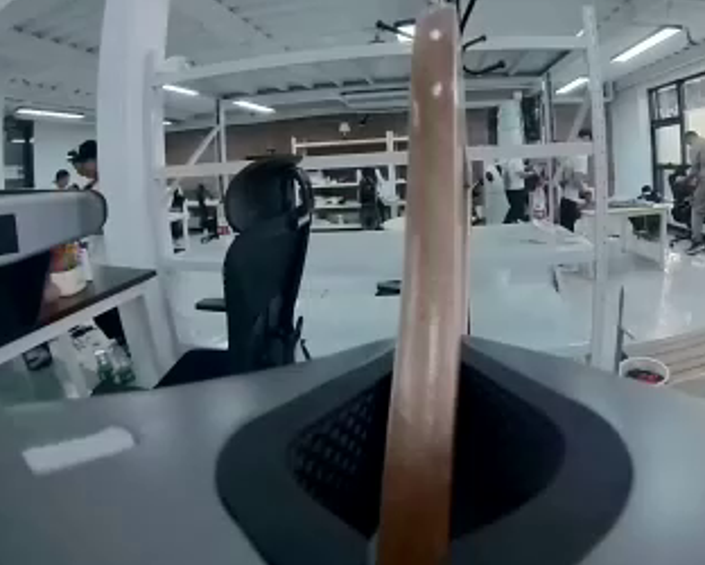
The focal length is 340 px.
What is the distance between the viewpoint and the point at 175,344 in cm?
176.8

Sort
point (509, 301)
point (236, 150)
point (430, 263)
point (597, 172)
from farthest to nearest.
point (236, 150) > point (509, 301) > point (597, 172) > point (430, 263)

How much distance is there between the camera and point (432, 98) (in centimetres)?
8.2

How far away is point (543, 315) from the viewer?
5.106 ft

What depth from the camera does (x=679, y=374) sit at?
1385mm

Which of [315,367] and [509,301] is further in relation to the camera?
[509,301]

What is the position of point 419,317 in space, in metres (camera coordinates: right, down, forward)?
(0.016, 0.009, 0.086)

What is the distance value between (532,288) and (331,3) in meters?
2.798

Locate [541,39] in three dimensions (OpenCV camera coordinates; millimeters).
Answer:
(650, -846, 874)

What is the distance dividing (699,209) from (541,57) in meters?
3.590

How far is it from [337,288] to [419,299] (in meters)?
2.370

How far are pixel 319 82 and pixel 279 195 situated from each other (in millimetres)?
1081

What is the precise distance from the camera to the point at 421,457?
0.274 feet

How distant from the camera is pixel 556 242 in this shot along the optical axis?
124.9cm

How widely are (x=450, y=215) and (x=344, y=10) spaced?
3374 mm

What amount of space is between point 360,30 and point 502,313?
10.187ft

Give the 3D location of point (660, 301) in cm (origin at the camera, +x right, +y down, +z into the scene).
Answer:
(253.8, 35.6, 223.6)

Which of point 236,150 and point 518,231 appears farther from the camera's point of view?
point 236,150

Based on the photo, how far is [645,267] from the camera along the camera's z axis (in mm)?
2961

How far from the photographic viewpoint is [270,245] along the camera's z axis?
787 millimetres

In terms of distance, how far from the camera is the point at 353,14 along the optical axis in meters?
2.561

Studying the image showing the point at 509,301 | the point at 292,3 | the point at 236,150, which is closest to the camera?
the point at 509,301

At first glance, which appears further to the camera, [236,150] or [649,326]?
[236,150]
